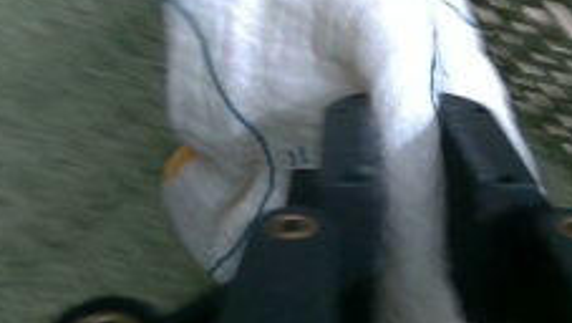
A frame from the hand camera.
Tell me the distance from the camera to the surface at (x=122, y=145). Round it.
Around 22 cm.
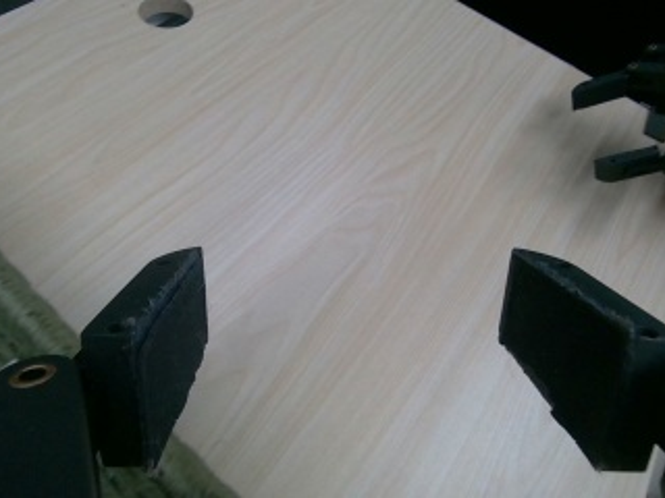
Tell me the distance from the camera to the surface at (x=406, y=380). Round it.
Around 29 cm.
